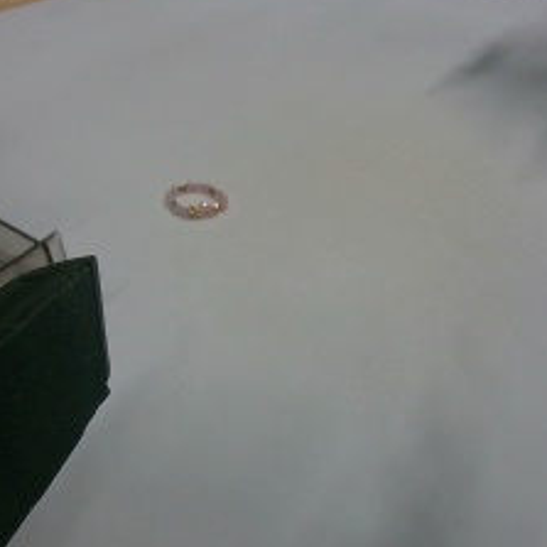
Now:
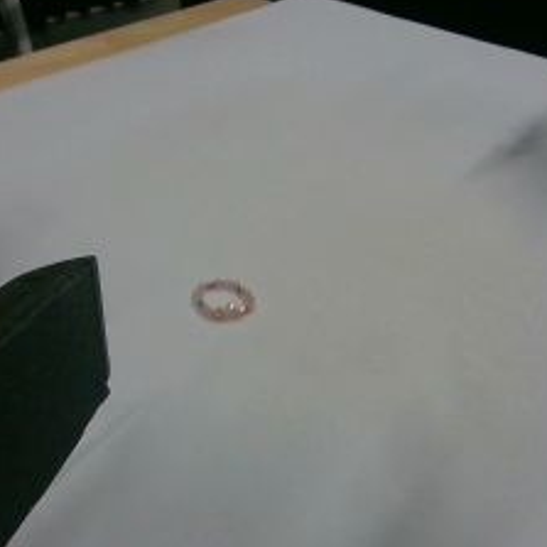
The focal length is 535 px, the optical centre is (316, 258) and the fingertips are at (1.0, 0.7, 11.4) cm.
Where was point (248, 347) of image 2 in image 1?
[226, 243]
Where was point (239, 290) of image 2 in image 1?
[211, 191]
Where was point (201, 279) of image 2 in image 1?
[173, 183]
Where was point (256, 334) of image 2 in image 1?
[232, 231]
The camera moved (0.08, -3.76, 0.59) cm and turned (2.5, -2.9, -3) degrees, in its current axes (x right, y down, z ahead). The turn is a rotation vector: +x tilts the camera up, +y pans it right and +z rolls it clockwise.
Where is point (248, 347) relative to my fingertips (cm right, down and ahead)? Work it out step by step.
Match in image 1: (226, 243)
Lens distortion: small
With the camera's turn undone = (226, 243) rotated by (-2.5, 2.9, 3) degrees = (254, 262)
Disparity in y = 262 − 347 = -85 px
Pixels from centre = 262 − 258 = 4 px
Depth = (focal length × move down − pixels from centre × move ahead) ÷ disparity = (535 × (-3.76) − 4 × 0.59) ÷ (-85) = (-2011.6 − 2.36) ÷ (-85) = -2013.96 ÷ (-85) = 23.7 cm
Right of the camera = (x − centre x) × depth ÷ focal length = (248 − 316) × 23.7 ÷ 535 = -3.0 cm
Down from the camera = (y − centre y) × depth ÷ focal length = (347 − 258) × 23.7 ÷ 535 = 3.9 cm
Offset = (right, down, depth) − fingertips = (-3.0, 3.9, 23.7) − (1.0, 0.7, 11.4) = (-4.0, 3.2, 12.3) cm
Is that point where the fingertips would close? no
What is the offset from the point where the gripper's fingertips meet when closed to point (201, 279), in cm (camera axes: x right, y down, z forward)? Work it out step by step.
Match in image 1: (173, 183)
Lens distortion: small
With the camera's turn undone = (173, 183) rotated by (-2.5, 2.9, 3) degrees = (206, 201)
Disparity in y = 201 − 279 = -78 px
Pixels from centre = 201 − 258 = -57 px
Depth = (focal length × move down − pixels from centre × move ahead) ÷ disparity = (535 × (-3.76) − (-57) × 0.59) ÷ (-78) = (-2011.6 − (-33.63)) ÷ (-78) = -1977.97 ÷ (-78) = 25.4 cm
Right of the camera = (x − centre x) × depth ÷ focal length = (201 − 316) × 25.4 ÷ 535 = -5.5 cm
Down from the camera = (y − centre y) × depth ÷ focal length = (279 − 258) × 25.4 ÷ 535 = 1.0 cm
Offset = (right, down, depth) − fingertips = (-5.5, 1.0, 25.4) − (1.0, 0.7, 11.4) = (-6.5, 0.3, 14.0) cm
Is that point where the fingertips would close? no
